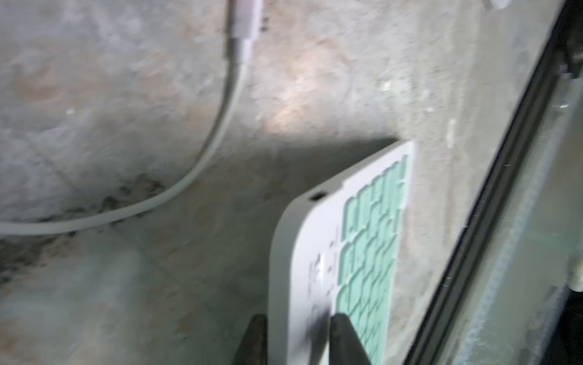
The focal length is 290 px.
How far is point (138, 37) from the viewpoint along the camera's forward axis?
0.100 m

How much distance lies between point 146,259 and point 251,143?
0.205 feet

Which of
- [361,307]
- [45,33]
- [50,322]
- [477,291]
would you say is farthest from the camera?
[477,291]

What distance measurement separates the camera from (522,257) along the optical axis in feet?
1.226

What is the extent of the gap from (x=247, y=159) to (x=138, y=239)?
0.175 ft

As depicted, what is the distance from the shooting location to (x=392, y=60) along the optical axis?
164mm

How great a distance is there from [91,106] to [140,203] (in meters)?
0.036

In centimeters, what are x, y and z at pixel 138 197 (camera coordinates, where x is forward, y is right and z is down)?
(11.5, -6.0, 0.5)

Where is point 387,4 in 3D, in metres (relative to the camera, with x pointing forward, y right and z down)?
(0.151, 0.052, -0.091)

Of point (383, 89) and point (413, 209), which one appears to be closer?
point (383, 89)

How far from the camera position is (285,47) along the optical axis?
5.02 inches

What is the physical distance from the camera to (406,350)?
0.853 ft

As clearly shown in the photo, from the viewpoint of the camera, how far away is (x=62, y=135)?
0.321ft

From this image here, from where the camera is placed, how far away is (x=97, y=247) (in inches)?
4.44

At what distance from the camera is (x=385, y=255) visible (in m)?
0.167

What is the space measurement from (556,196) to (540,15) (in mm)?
256

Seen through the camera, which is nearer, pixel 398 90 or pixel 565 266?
pixel 398 90

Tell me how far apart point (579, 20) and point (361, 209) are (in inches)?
13.03

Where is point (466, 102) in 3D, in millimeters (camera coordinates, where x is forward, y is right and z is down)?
(217, 135, -58)

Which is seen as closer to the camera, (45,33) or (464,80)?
(45,33)

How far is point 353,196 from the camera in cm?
11.5

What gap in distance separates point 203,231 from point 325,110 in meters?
0.081

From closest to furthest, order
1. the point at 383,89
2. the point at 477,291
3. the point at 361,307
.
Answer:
the point at 361,307
the point at 383,89
the point at 477,291
